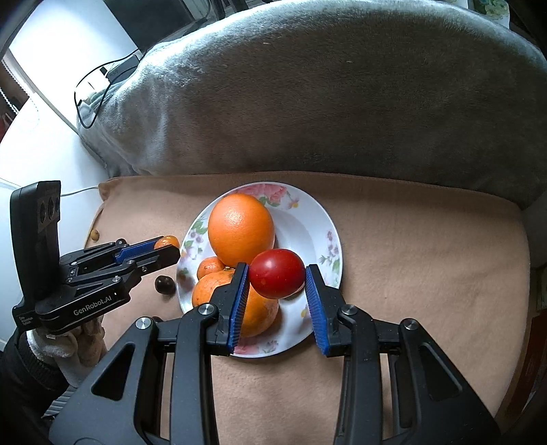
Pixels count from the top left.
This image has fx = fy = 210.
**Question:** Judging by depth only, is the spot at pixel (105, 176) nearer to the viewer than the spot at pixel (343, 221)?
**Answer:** no

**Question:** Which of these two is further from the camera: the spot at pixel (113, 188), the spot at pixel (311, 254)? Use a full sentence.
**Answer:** In terms of distance to the camera, between the spot at pixel (113, 188) and the spot at pixel (311, 254) the larger belongs to the spot at pixel (113, 188).

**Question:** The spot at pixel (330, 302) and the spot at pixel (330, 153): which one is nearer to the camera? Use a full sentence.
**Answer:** Comparing the spot at pixel (330, 302) with the spot at pixel (330, 153), the nearer to the camera is the spot at pixel (330, 302).

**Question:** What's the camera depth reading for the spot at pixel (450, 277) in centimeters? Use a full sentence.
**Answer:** Looking through the camera, the spot at pixel (450, 277) is about 14.1 centimetres away.

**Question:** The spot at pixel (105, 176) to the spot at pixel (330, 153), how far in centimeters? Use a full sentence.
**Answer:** The spot at pixel (105, 176) and the spot at pixel (330, 153) sit about 56.5 centimetres from each other.

